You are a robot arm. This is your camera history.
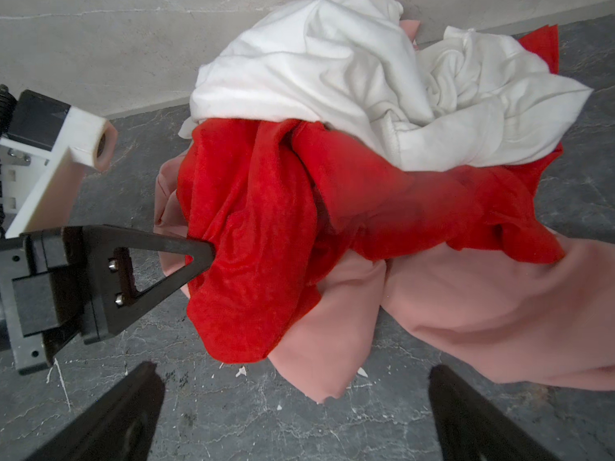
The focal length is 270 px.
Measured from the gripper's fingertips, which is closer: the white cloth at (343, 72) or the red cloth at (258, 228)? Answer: The red cloth
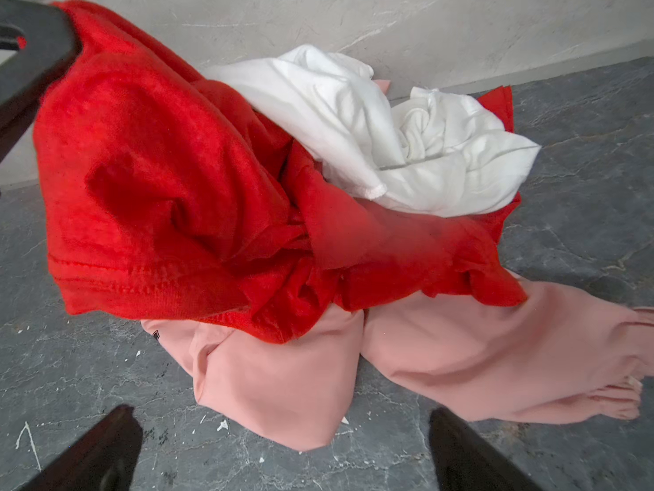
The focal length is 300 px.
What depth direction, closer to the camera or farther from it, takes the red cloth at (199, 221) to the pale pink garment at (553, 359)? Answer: Farther
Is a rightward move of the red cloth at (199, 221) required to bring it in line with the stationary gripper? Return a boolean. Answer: True
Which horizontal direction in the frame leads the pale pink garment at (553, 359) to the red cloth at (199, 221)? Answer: Left
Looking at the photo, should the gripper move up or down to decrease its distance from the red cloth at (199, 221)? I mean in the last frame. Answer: Up
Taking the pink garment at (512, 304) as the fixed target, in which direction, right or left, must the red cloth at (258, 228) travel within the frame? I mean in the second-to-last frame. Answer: Right
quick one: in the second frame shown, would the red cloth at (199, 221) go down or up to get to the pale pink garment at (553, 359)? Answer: Down
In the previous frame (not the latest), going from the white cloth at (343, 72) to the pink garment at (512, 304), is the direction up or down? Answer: Down
